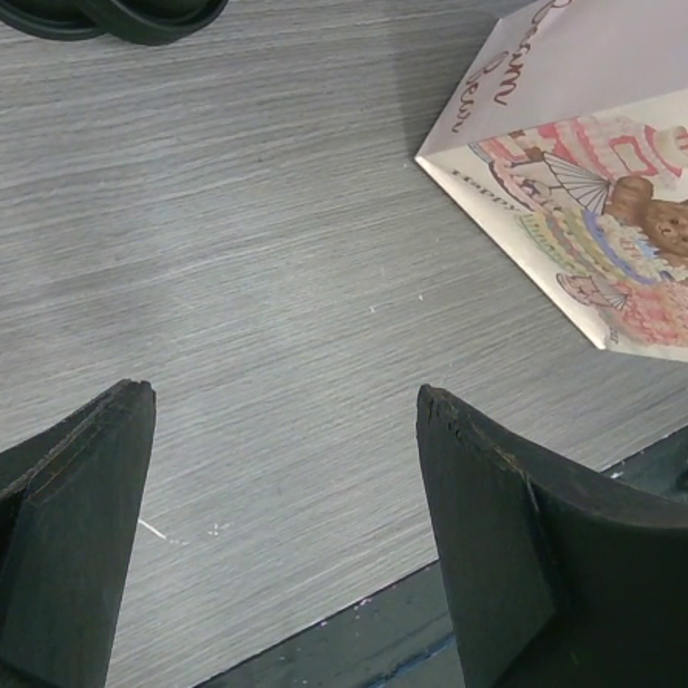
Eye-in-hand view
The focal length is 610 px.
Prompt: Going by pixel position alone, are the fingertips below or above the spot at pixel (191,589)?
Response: above

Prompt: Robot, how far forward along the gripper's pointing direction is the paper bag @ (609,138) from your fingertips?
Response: 132 millimeters

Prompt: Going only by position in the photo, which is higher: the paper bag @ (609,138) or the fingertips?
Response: the paper bag @ (609,138)

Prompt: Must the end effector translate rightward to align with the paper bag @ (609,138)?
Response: yes

